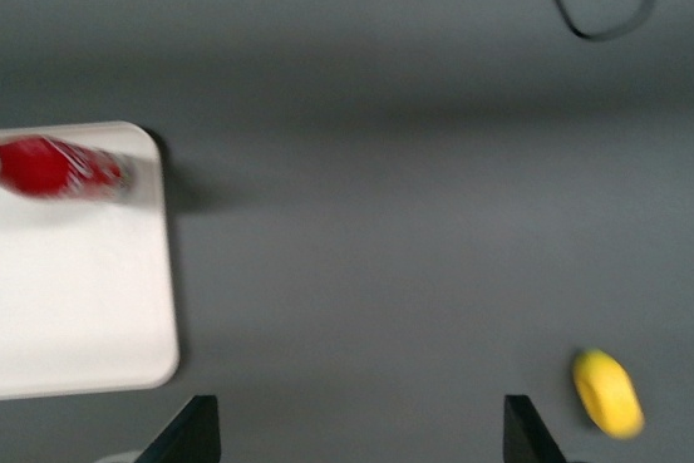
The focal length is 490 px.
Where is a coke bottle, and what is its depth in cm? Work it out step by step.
Pixel: (35, 166)
Edge pixels: (54, 198), (56, 140)
Size in pixels = sqrt((56 - 54)**2 + (198 - 140)**2) = 58 px
Real size ~ 4.6 cm
Distance = focal length * real size / size in pixels = 490 * 4.6 / 58 = 38.9 cm
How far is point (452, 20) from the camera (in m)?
0.491
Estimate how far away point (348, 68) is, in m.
0.489
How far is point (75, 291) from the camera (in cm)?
48.5
